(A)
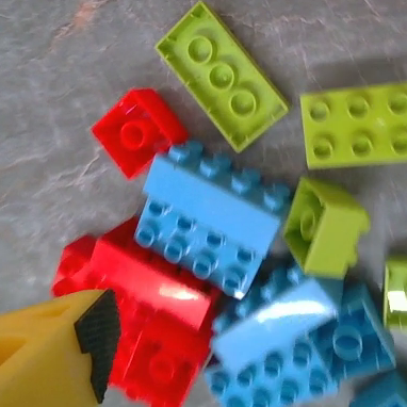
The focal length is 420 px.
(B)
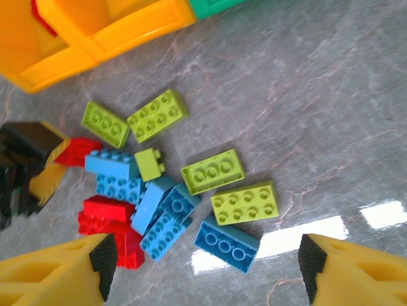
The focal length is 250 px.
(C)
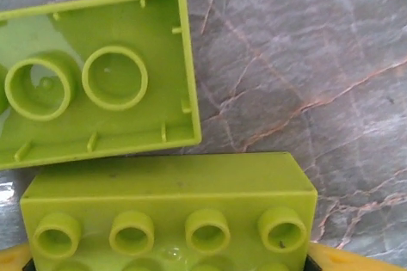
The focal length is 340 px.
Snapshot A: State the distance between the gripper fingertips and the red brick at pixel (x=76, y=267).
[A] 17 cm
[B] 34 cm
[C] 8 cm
[A] 17 cm
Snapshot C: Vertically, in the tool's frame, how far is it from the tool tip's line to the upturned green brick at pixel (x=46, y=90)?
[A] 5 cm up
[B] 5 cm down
[A] 5 cm up
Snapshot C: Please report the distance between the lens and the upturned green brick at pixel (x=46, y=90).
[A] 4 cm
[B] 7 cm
[B] 7 cm
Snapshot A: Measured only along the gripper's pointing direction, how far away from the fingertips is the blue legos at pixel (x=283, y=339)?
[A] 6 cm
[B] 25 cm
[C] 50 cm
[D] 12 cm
[A] 6 cm
